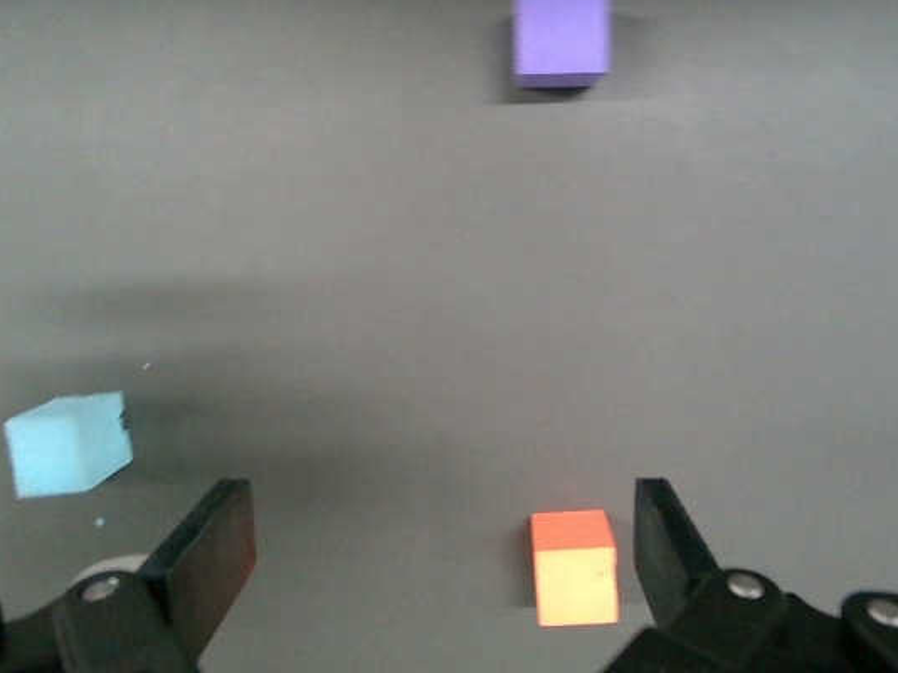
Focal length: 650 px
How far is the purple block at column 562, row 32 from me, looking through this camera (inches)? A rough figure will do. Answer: around 18 inches
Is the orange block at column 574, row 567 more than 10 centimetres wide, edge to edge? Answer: no
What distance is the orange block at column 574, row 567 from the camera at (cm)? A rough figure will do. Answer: around 51 centimetres
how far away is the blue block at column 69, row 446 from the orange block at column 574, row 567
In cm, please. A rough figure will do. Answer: around 41 centimetres
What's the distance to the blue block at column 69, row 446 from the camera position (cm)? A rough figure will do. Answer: around 50 centimetres
